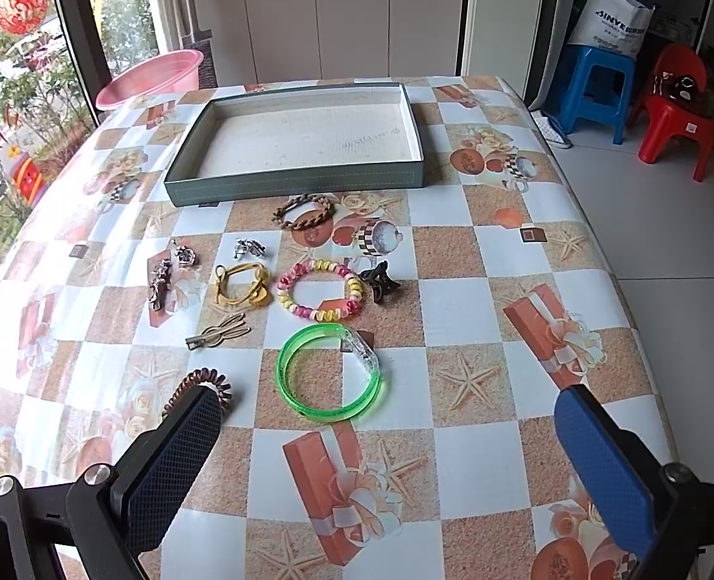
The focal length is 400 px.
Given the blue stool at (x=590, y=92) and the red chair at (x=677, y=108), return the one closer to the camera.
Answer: It's the red chair.
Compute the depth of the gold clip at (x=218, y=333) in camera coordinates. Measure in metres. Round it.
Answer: Around 0.32 m.
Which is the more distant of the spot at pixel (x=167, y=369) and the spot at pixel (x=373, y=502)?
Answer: The spot at pixel (x=167, y=369) is the more distant one.
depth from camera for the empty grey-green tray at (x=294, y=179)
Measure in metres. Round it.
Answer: The empty grey-green tray at (x=294, y=179) sits about 0.40 m away.
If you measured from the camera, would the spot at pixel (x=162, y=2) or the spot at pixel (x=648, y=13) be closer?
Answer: The nearer one is the spot at pixel (x=648, y=13).
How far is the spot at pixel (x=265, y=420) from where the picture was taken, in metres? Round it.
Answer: Looks like 0.27 m.
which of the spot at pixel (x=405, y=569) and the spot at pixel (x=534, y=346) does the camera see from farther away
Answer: That would be the spot at pixel (x=534, y=346).
